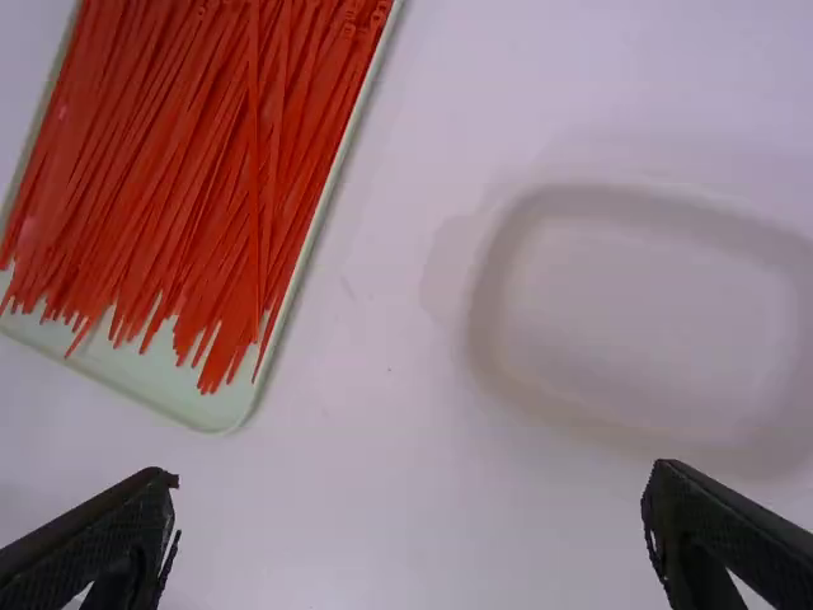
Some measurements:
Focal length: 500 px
the shallow white container near 648,305 z-depth (centimetres)	28.4
lateral correction for the shallow white container near 648,305 (centimetres)	right 13.6
